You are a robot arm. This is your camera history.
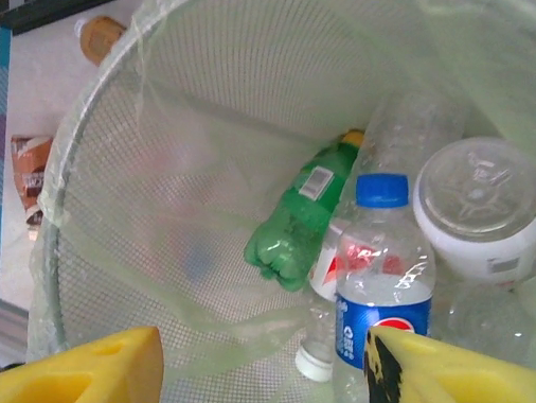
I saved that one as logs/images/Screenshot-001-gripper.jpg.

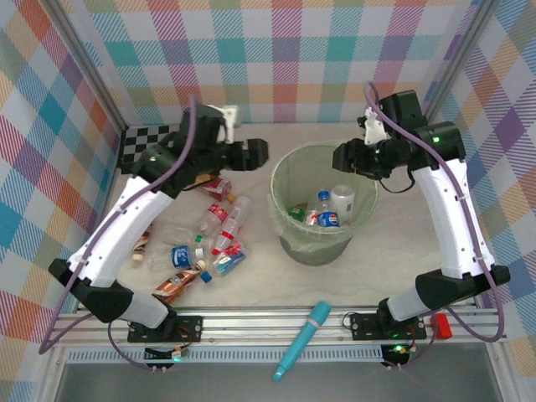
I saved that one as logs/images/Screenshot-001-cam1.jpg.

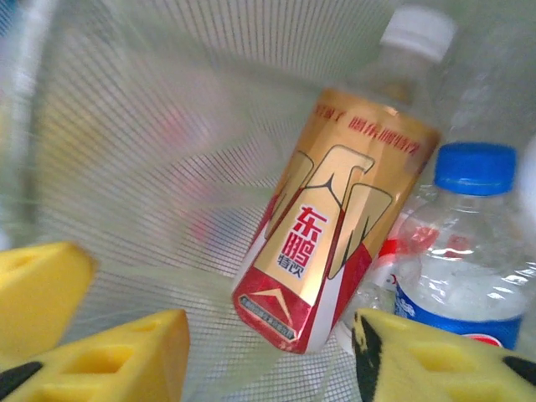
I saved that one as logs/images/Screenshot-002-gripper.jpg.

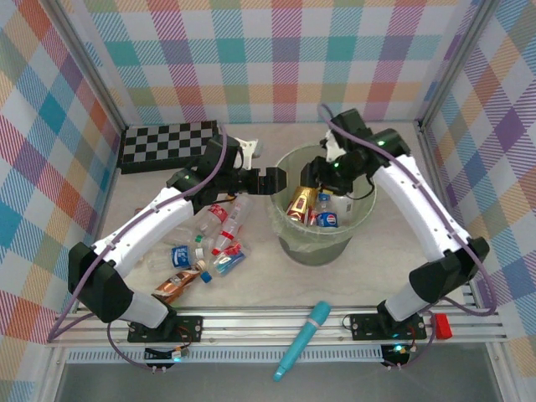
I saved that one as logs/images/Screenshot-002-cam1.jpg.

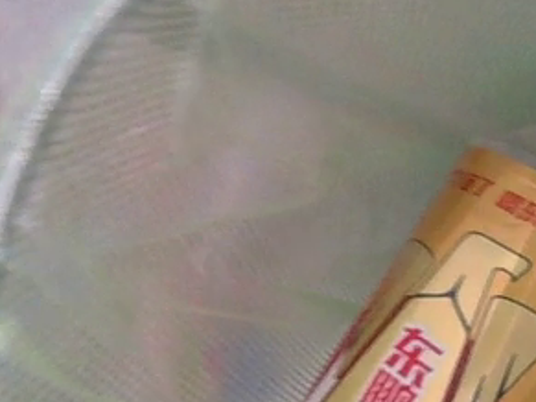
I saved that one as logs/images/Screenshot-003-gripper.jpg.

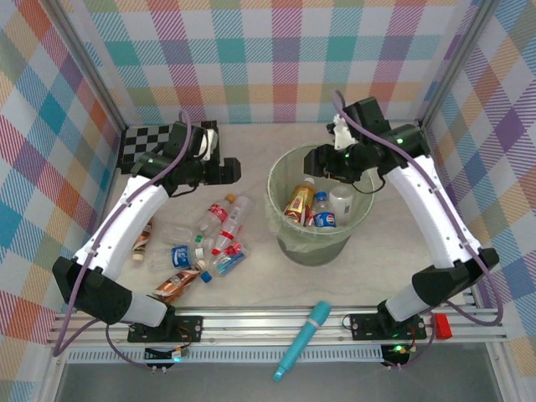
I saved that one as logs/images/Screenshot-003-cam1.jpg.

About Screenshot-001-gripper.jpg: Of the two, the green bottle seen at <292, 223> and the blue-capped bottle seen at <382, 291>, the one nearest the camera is the blue-capped bottle.
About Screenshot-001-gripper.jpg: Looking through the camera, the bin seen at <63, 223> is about 21.5 cm away.
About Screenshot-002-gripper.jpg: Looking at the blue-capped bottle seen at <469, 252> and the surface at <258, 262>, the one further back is the surface at <258, 262>.
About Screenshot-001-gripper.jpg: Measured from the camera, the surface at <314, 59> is 23.4 cm away.
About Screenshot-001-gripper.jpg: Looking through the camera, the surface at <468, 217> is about 21.2 cm away.
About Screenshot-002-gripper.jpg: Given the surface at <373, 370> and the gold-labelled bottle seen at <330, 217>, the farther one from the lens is the gold-labelled bottle seen at <330, 217>.
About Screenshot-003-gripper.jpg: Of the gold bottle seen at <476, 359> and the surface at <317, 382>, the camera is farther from the surface at <317, 382>.
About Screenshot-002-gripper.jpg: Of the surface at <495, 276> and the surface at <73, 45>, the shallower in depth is the surface at <73, 45>.
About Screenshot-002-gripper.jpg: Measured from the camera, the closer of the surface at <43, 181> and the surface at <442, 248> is the surface at <43, 181>.
